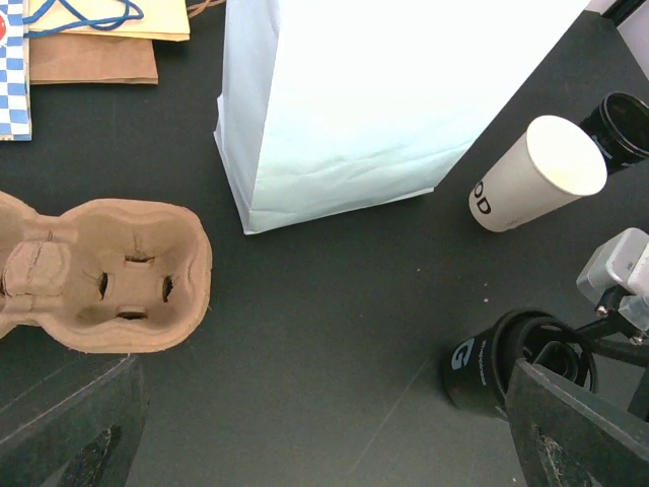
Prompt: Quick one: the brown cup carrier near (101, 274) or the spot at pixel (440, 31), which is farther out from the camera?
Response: the brown cup carrier near (101, 274)

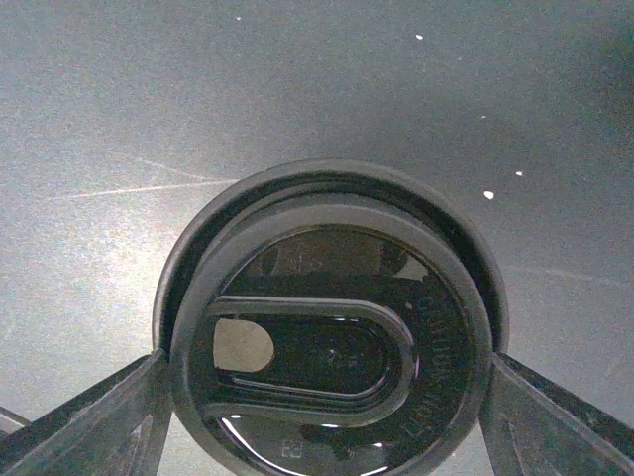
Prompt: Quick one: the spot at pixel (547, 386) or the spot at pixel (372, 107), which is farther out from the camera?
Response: the spot at pixel (372, 107)

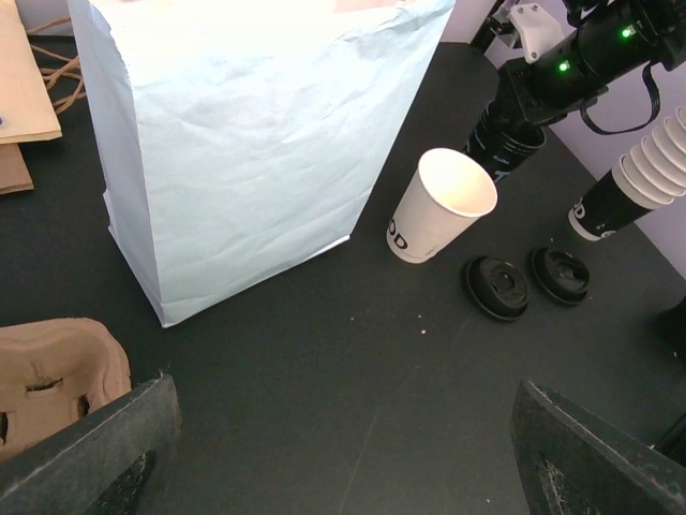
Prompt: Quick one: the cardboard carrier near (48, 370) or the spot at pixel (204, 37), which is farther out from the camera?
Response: the cardboard carrier near (48, 370)

